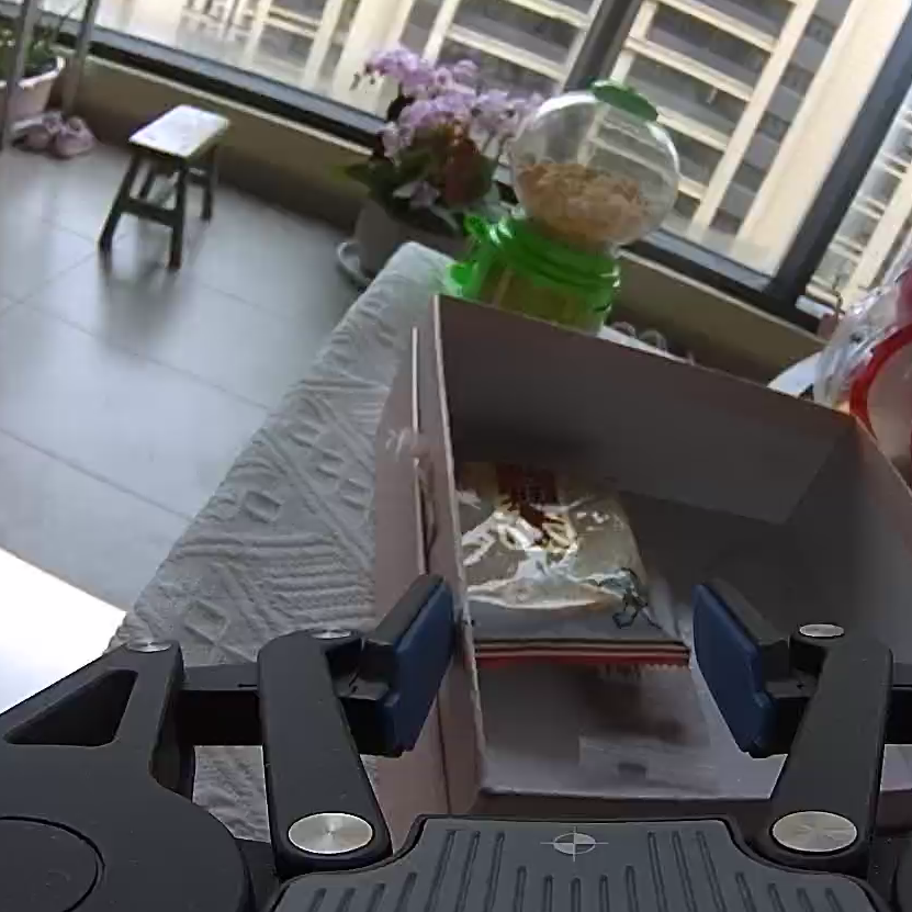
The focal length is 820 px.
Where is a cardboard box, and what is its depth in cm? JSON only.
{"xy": [747, 486], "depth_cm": 34.4}
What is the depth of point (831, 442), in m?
0.343
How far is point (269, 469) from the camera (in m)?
0.274
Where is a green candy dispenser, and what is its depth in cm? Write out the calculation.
Position in the image: (596, 169)
Edge pixels: (513, 175), (631, 241)
Apparent span = sqrt((631 - 513)^2 + (241 - 175)^2) = 135 px
Real span ≈ 6.9 cm
Distance = focal length * real span / apparent span = 820 * 6.9 / 135 = 41.9 cm
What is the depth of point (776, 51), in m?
1.884
